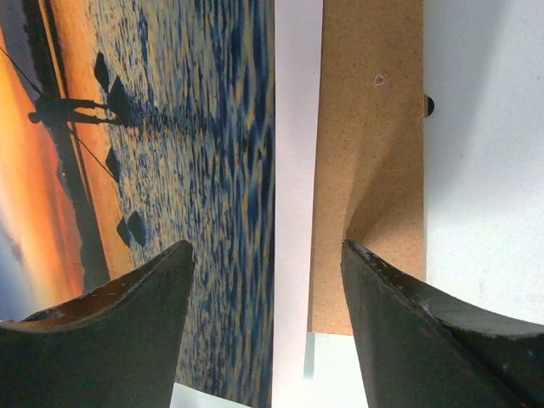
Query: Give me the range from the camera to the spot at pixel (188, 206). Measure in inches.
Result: 6.6 in
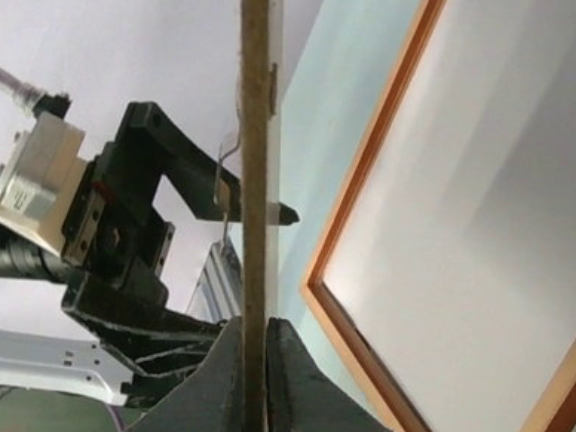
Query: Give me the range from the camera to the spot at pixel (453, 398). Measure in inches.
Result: 17.1 in
